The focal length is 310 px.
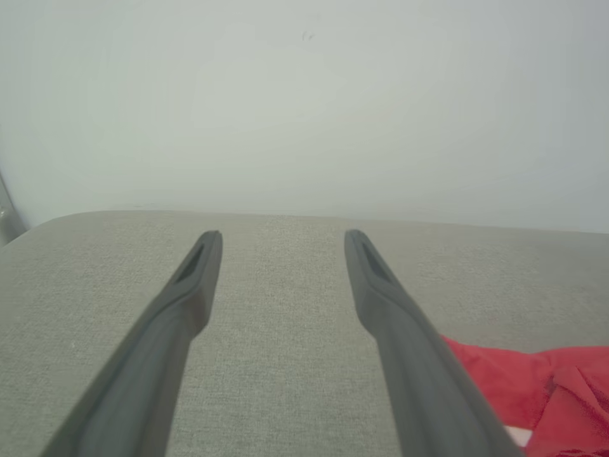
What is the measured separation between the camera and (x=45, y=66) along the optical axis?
0.539 m

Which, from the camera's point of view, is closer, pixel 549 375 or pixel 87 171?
pixel 549 375

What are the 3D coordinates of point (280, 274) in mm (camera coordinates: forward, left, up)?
(343, 27, -49)

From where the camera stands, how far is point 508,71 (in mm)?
557

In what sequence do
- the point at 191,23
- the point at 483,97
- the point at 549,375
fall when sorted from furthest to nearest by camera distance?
the point at 483,97 > the point at 191,23 > the point at 549,375

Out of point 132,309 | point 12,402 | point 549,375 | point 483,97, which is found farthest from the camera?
point 483,97

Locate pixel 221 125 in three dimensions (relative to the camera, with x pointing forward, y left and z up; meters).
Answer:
(0.600, 0.163, 0.204)

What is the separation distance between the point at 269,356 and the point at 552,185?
0.729 metres

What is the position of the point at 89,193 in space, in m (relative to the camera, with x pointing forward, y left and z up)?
(0.678, 0.486, 0.078)

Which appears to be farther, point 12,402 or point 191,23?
point 191,23

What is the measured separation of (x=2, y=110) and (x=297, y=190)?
622mm

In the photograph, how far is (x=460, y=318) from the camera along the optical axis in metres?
0.301

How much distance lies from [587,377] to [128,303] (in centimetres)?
38.3

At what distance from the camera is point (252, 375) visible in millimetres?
238

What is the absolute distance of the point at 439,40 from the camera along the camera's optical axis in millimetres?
531

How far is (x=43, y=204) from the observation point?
692 millimetres

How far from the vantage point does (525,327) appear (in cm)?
29.7

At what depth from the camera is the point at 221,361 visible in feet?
0.807

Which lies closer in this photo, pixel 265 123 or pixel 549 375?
pixel 549 375

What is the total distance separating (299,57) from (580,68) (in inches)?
20.38

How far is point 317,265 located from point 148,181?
1.592 feet

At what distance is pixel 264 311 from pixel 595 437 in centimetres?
25.8

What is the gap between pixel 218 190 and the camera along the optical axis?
671 mm
